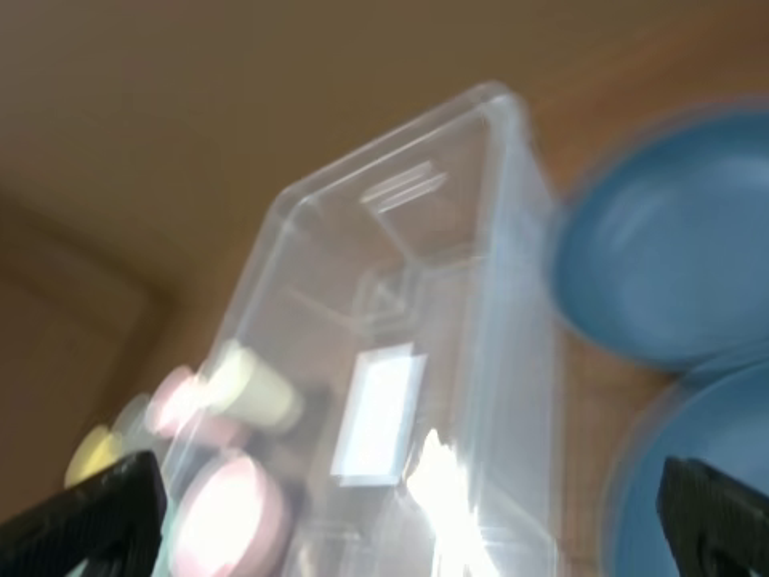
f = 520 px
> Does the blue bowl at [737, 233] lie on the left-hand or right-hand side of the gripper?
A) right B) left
A) right
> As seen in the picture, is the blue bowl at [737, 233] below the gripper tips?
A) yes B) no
B) no
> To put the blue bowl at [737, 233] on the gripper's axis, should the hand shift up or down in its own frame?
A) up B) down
B) down
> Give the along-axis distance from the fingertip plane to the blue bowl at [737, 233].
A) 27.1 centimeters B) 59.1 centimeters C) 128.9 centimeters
A) 27.1 centimeters
